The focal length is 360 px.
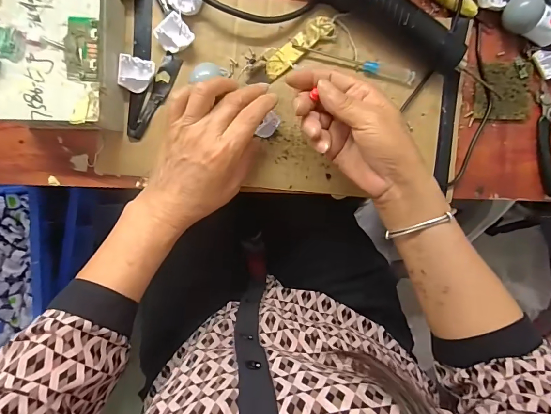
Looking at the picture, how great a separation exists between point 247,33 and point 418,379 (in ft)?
1.327

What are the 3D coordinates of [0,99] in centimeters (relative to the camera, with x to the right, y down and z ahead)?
(-23.3, -9.1, 30.2)

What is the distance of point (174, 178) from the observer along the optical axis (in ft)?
1.006

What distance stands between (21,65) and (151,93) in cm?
10.6

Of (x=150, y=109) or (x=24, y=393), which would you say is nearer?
(x=24, y=393)

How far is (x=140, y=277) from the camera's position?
306mm

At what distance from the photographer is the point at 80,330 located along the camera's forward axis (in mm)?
277

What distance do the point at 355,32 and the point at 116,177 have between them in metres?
0.284

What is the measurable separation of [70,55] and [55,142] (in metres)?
0.095

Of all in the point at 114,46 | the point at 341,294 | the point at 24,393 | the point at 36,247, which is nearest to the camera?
the point at 24,393

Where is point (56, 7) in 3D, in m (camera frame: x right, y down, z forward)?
(-0.183, -0.166, 0.298)

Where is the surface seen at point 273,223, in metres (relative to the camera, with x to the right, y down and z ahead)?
(-0.003, 0.024, 0.514)

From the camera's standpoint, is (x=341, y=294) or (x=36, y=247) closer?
(x=341, y=294)

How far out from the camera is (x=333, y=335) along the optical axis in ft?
1.182

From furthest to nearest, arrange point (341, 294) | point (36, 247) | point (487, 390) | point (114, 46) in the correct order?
1. point (36, 247)
2. point (341, 294)
3. point (114, 46)
4. point (487, 390)

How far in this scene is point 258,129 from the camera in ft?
1.170

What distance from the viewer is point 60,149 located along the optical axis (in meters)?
0.353

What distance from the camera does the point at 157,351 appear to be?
0.470 meters

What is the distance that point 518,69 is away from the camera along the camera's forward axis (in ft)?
1.236

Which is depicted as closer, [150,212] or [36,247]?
[150,212]

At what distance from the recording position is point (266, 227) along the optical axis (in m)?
0.514

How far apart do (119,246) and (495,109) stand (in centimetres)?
39.9

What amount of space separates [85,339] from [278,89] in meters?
0.280
